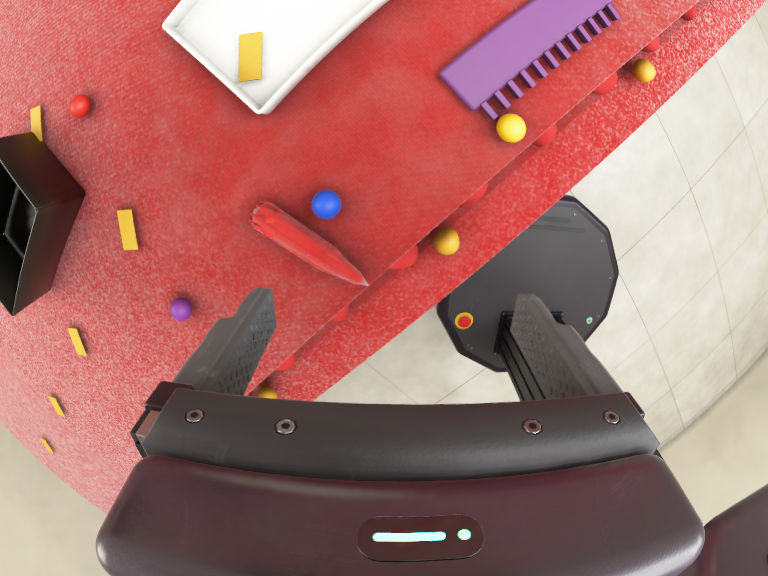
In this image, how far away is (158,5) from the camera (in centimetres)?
23.2

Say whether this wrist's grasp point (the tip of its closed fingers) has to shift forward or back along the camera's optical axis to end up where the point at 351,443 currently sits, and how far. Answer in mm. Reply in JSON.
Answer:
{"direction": "back", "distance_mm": 99}

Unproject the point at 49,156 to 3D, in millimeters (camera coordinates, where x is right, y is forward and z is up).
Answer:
(-384, 275, 151)

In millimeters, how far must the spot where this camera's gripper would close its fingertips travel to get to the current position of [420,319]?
1056

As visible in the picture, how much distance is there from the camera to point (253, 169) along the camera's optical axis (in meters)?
0.308

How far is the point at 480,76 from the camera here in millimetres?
266

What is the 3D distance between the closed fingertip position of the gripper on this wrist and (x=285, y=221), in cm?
18.3

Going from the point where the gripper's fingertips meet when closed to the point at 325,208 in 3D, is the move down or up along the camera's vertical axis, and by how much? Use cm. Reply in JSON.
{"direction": "up", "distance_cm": 7.7}

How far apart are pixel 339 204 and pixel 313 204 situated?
0.073 ft

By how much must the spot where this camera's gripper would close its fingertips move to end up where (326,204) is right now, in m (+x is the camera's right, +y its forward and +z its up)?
(-0.053, 0.135, 0.080)

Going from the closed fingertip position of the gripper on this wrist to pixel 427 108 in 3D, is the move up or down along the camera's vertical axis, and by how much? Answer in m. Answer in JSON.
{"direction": "up", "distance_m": 0.164}

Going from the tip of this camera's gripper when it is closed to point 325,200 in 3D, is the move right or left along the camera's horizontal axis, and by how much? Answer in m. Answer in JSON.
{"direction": "left", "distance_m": 0.054}

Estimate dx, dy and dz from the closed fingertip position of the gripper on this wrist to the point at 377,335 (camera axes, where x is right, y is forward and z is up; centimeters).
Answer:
(-1.3, 28.7, -4.9)

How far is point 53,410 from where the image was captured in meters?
0.466

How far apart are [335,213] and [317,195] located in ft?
0.072

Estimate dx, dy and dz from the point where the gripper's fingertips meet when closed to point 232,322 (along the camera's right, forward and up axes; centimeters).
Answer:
(-6.2, -3.6, -0.3)

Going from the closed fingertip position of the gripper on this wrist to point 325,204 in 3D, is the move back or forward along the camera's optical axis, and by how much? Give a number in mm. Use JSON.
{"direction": "forward", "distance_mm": 135}

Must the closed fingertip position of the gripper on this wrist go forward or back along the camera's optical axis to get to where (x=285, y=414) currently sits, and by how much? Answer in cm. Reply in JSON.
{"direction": "back", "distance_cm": 9.3}

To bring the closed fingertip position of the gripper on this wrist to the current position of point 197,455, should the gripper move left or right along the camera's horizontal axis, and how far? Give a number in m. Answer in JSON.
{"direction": "left", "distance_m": 0.041}

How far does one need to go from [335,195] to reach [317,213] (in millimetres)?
22
